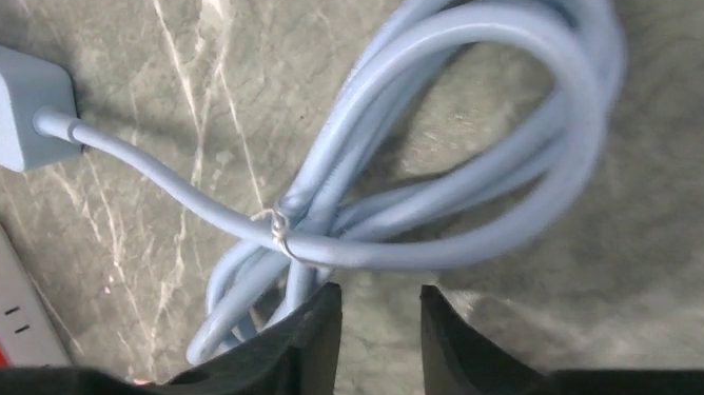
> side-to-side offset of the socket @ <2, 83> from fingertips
Left: 15 cm.
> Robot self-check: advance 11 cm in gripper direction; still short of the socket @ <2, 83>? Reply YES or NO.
NO.
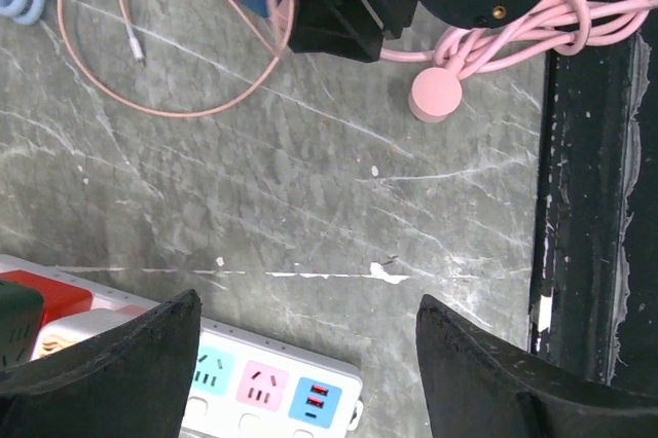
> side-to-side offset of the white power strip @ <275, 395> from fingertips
Left: 3 cm.
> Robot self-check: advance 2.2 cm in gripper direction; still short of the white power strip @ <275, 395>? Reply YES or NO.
YES.
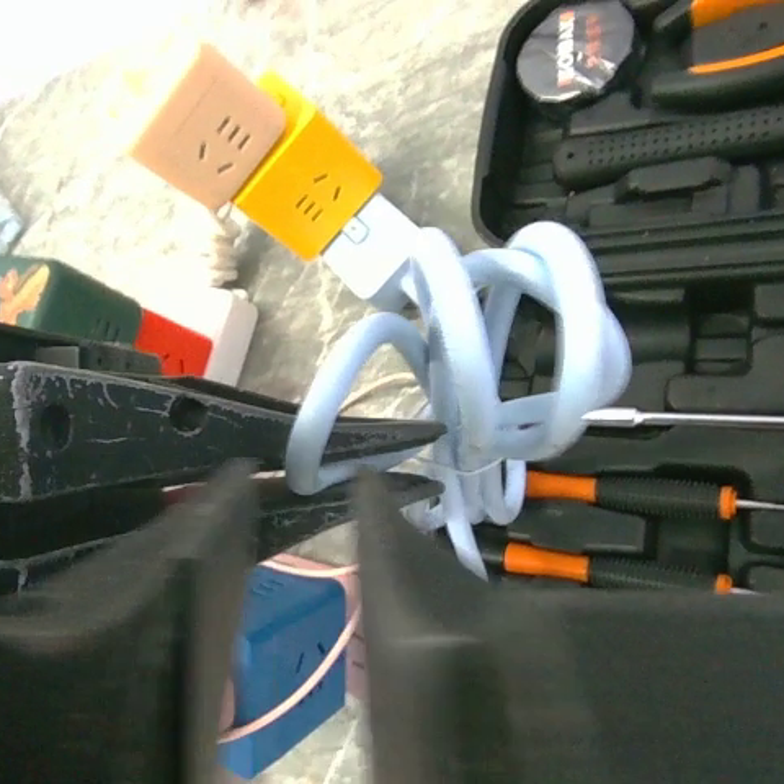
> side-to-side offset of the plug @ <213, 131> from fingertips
Left: 4 cm.
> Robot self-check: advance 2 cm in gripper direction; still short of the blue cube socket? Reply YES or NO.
YES.
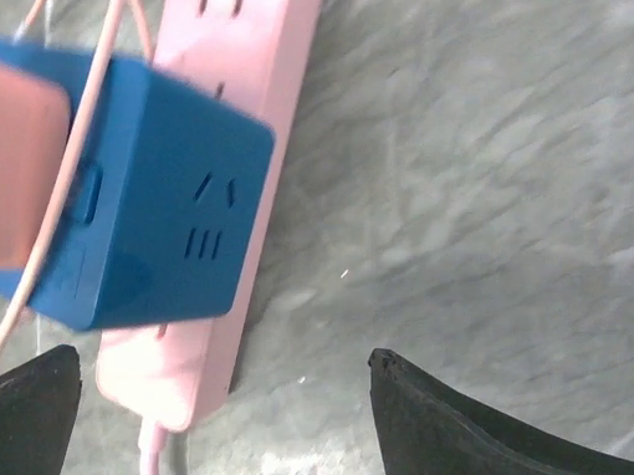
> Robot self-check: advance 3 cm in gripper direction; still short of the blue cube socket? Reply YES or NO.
NO.
